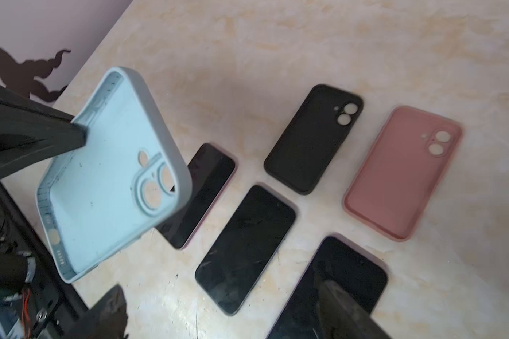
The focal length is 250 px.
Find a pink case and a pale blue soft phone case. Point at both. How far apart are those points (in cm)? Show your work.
Pink case: at (393, 186), depth: about 28.8 cm
Pale blue soft phone case: at (94, 206), depth: about 15.9 cm
Difference in the image plane: about 28.5 cm
Depth difference = 28.8 - 15.9 = 12.9 cm
Total distance = sqrt(difference in the image plane^2 + depth difference^2) = sqrt(28.5^2 + 12.9^2) = 31.3 cm
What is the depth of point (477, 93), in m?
0.296
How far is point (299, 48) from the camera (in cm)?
40.6
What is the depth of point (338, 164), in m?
0.320
